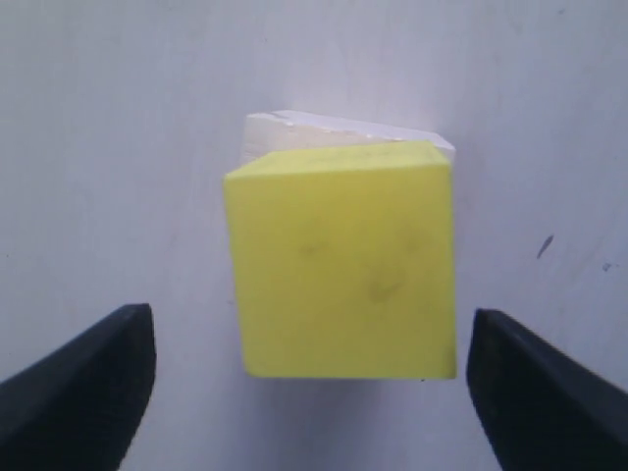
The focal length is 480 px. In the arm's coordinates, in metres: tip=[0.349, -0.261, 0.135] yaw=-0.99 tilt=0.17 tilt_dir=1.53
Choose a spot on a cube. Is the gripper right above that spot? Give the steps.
Cube: at (340, 231)
Spot straight below the gripper: (323, 323)
Error right in the image ~ 0.004 m
Error up in the image ~ 0.025 m
Image right, in the arm's axes = (cos(yaw), sin(yaw)) = (cos(-0.99), sin(-0.99)) = (0.549, -0.836)
Image up, in the arm's axes = (-sin(yaw), cos(yaw)) = (0.836, 0.549)
Move = error right * image right + error up * image up = 0.004 * (0.549, -0.836) + 0.025 * (0.836, 0.549) = (0.023, 0.010) m
New position = tip + move = (0.349, -0.261) + (0.023, 0.010) = (0.372, -0.251) m
Distance to move = sqrt(0.023**2 + 0.010**2) = 0.025 m
Lined up (within 0.02 m)? 0.025 >= 0.02, so no
